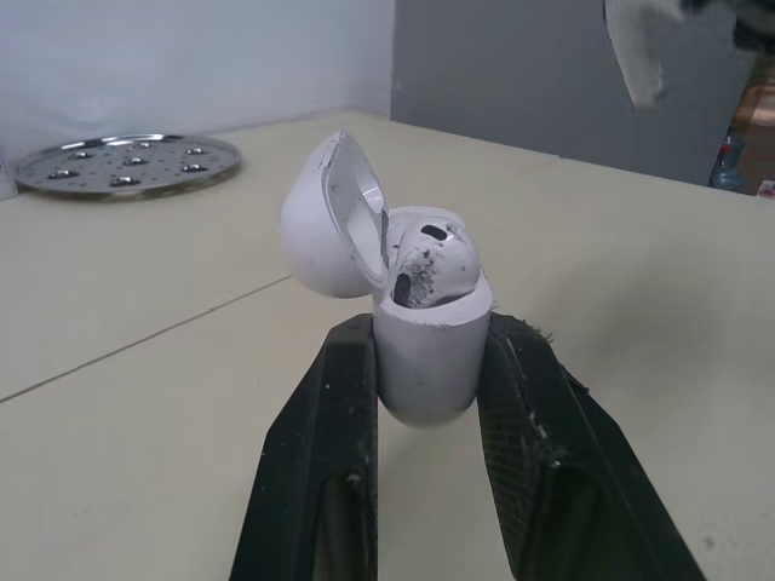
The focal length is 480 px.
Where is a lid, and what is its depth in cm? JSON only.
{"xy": [354, 199], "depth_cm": 8.2}
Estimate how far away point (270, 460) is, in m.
0.062
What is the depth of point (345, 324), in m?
0.086
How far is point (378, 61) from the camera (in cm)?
78.6
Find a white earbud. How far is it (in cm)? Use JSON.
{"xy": [437, 271], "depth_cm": 7.4}
